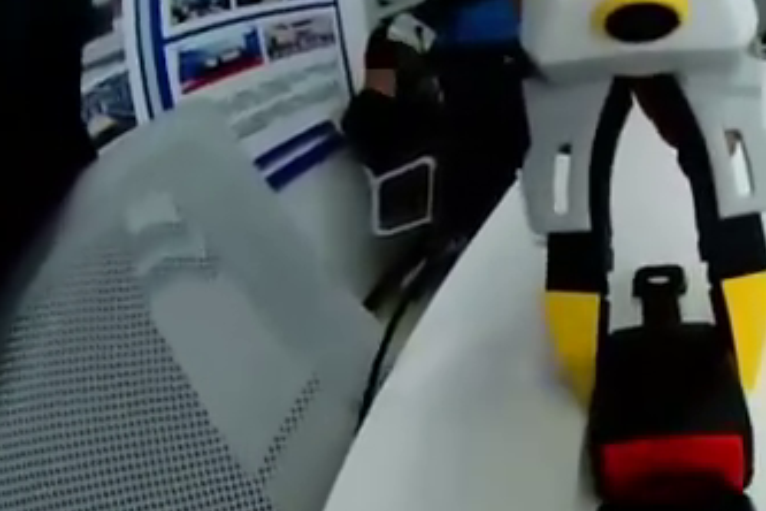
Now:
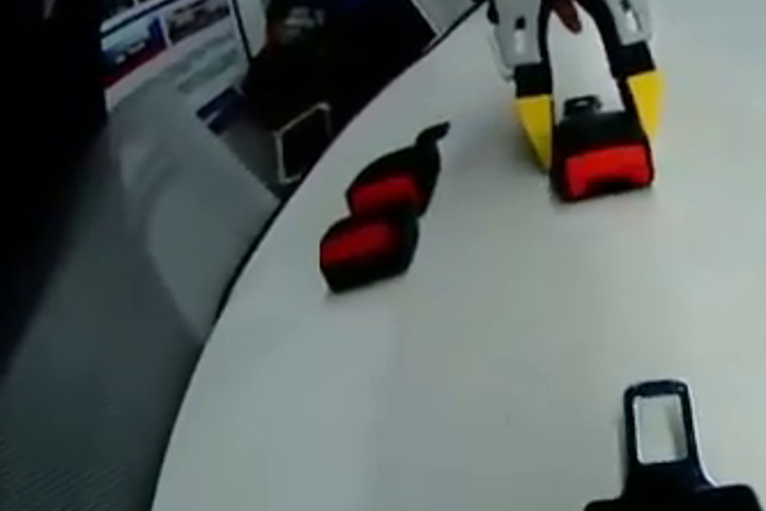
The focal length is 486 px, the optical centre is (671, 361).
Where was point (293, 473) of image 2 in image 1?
out of view
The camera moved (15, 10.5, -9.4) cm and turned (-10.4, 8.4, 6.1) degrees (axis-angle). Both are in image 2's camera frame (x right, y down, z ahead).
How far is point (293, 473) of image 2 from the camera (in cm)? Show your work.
Same point in image 1: out of view, so can't triangulate
Depth by eye ≈ 15.0 cm
